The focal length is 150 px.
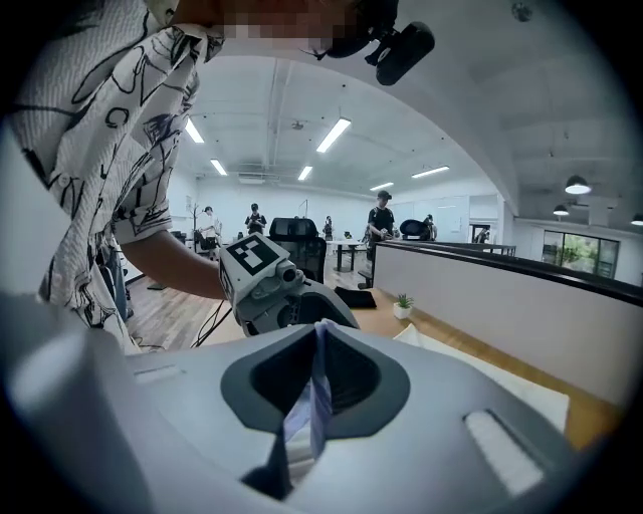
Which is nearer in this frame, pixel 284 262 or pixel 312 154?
pixel 284 262

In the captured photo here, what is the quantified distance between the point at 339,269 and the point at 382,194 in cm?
211.4

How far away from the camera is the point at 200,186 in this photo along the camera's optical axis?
14.373ft

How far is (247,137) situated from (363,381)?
460.6 cm

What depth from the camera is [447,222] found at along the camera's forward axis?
3.70m

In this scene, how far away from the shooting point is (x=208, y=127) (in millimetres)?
2398

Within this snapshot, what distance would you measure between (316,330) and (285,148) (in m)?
4.86

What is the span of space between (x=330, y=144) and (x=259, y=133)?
6.098 ft

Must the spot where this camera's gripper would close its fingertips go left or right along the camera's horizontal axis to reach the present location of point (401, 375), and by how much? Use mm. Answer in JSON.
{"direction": "right", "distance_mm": 37}

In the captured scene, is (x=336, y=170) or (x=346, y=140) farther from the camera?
(x=336, y=170)

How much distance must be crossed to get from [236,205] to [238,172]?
1.13 metres

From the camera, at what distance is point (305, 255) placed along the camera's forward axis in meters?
1.13

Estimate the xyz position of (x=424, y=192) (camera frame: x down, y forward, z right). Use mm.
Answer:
(-1952, 4288, 3385)

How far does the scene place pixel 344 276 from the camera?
3.34 meters

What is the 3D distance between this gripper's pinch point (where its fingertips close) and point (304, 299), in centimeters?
9.4

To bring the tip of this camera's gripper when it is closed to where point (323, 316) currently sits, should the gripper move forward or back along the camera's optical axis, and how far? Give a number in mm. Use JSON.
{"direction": "forward", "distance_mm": 101}

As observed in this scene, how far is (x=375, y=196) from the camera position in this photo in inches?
231.51

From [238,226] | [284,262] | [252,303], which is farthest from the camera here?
[238,226]

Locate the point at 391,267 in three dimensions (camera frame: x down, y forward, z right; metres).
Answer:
(0.079, 0.705, 0.340)

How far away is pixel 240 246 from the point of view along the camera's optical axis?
18.0 cm

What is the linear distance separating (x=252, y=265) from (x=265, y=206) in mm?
5456

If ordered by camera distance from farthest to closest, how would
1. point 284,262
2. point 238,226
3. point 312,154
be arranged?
1. point 238,226
2. point 312,154
3. point 284,262

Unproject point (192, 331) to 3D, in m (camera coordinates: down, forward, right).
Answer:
(0.858, 1.221, -1.376)

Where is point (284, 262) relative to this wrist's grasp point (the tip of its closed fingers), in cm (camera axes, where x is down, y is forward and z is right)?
(-3.8, 8.9, -4.1)

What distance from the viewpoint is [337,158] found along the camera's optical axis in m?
4.35

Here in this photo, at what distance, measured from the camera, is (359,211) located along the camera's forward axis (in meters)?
5.73

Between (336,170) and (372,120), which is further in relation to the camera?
(336,170)
